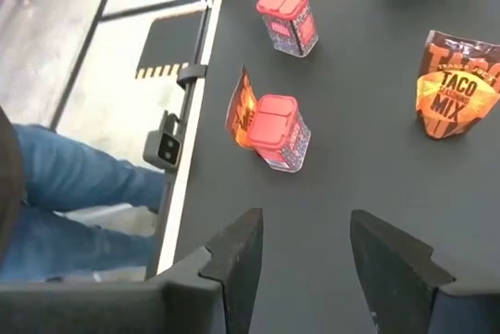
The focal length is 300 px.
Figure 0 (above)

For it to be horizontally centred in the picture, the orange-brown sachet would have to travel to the left.
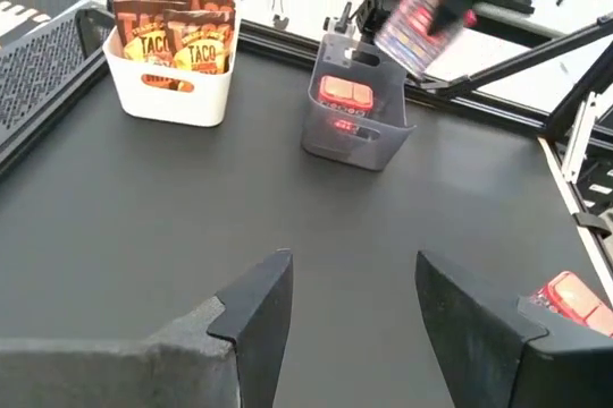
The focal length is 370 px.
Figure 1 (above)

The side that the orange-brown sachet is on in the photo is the left.
